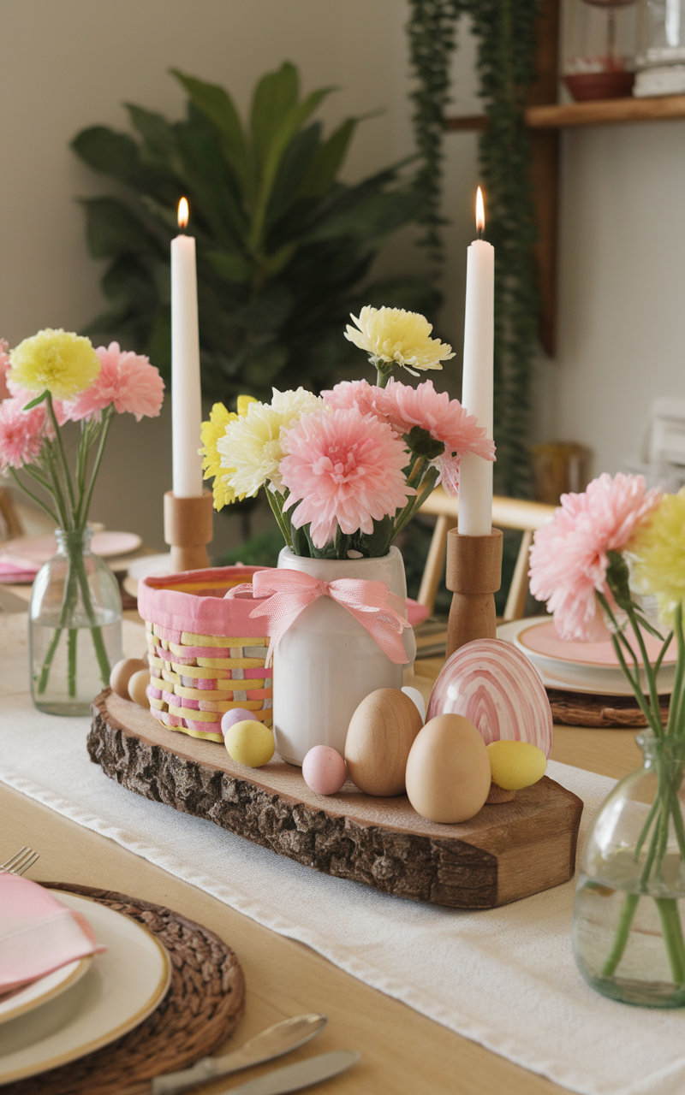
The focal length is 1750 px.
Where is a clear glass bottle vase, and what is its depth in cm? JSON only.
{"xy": [73, 628], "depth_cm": 136.4}
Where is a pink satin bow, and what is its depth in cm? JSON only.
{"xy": [343, 594], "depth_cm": 107.2}
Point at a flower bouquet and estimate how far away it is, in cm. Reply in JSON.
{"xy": [343, 518], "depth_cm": 102.9}
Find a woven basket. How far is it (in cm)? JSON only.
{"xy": [204, 649], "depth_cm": 115.6}
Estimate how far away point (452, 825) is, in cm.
102.2
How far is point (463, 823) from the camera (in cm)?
102.5
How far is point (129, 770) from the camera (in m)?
1.188
